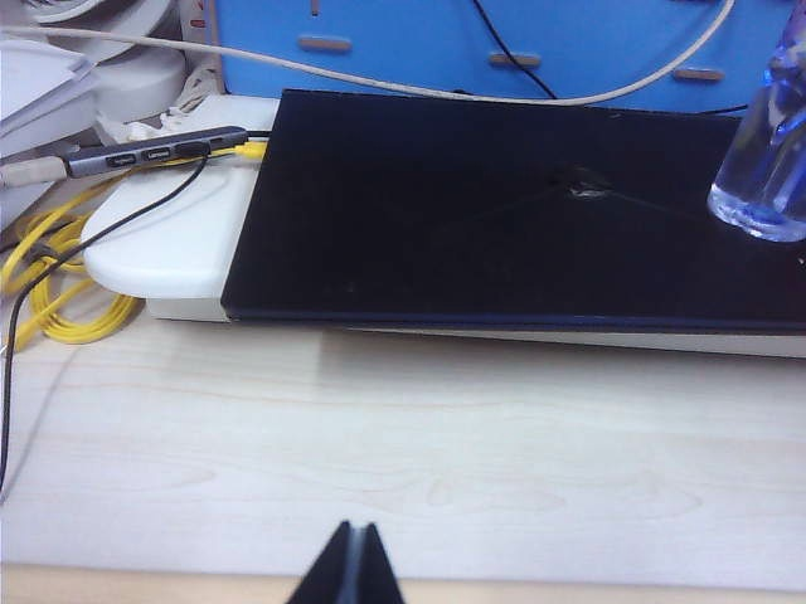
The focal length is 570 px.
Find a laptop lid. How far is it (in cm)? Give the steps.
Position in the image: (504, 214)
Endpoints: (251, 203), (750, 235)
Size in the image = √((750 - 251)² + (235 - 203)²) = 500 px
Real size ≈ 25.4 cm
Distance = focal length × real size / size in the image = 570 × 25.4 / 500 = 29.0 cm
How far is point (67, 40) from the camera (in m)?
0.525
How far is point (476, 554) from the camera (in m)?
0.227
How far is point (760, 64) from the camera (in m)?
0.462
